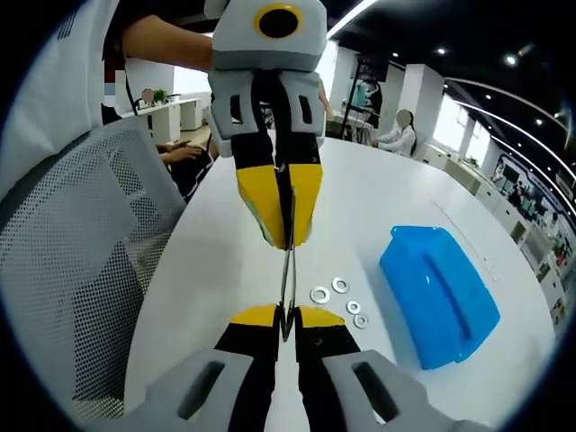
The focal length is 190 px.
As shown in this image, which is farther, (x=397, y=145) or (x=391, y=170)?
(x=397, y=145)

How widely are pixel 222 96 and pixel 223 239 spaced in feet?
0.517

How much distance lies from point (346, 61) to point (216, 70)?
4542 mm

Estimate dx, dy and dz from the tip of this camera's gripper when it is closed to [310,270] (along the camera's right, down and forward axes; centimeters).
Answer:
(1.9, -0.8, 7.2)

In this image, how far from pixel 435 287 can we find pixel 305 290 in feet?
0.592

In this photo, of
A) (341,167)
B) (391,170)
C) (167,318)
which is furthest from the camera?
(391,170)

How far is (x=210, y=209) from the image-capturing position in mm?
254

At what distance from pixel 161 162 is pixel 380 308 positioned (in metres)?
0.324

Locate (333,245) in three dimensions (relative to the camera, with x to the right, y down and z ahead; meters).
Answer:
(0.055, 0.031, 0.234)

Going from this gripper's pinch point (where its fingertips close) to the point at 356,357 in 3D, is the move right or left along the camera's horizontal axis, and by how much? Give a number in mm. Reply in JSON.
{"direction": "right", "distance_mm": 21}

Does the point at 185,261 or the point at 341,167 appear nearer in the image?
the point at 185,261

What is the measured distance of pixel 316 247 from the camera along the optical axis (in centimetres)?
22.7

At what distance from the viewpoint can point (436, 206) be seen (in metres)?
0.396

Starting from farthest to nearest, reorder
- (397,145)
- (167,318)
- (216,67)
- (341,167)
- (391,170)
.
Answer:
1. (397,145)
2. (391,170)
3. (341,167)
4. (167,318)
5. (216,67)

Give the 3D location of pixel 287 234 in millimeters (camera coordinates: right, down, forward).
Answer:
(-1, 8, 104)

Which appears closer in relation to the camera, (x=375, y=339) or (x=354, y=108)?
(x=375, y=339)

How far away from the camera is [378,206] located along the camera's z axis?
33.3 centimetres

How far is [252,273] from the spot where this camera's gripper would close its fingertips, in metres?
0.072

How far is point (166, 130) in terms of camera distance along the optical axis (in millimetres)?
2505

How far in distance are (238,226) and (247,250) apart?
0.043 m

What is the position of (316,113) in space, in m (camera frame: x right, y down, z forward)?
(0.018, -0.071, 0.112)

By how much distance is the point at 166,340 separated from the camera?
0.359 ft

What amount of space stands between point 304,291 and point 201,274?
104 mm

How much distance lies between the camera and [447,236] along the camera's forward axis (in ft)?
0.669

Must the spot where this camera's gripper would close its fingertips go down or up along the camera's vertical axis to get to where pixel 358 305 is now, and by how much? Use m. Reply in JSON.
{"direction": "down", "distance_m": 0.023}

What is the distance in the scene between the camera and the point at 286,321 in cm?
11.7

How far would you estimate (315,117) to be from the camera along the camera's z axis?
0.111 metres
